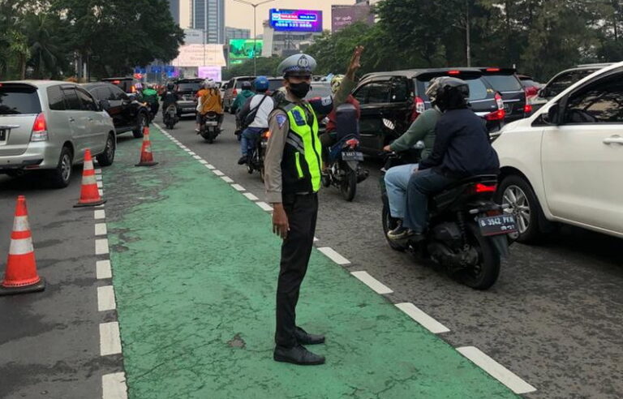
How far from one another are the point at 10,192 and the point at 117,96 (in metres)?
7.66

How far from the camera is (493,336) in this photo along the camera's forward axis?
161 inches

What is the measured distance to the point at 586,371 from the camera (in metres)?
3.60

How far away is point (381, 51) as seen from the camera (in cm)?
5806

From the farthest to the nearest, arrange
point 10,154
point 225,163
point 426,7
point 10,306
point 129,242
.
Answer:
point 426,7
point 225,163
point 10,154
point 129,242
point 10,306

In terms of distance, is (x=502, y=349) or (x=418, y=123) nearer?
(x=502, y=349)

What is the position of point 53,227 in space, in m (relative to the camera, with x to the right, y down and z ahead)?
(-3.14, 0.34, 7.49)

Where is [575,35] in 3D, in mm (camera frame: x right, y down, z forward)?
(20677, -12864, 48219)

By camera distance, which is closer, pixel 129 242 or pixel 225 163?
pixel 129 242

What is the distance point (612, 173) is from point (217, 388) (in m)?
3.59

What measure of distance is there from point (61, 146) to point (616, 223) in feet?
26.9

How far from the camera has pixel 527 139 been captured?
5.99 metres

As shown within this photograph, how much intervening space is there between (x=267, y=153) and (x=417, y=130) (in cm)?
228

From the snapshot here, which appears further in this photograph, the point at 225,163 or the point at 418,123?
the point at 225,163

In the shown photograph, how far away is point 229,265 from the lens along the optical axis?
5.76 meters

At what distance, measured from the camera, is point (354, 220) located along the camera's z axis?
7.62 metres

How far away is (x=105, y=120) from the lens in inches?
488

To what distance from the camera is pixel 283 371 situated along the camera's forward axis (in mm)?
3637

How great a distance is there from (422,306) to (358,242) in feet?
6.49

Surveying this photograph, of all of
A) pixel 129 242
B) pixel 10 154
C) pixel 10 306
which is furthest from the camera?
pixel 10 154

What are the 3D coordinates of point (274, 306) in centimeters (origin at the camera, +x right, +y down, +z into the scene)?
(-28, 81, 467)

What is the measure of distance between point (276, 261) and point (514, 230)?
7.31 feet

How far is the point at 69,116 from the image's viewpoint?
1036 centimetres
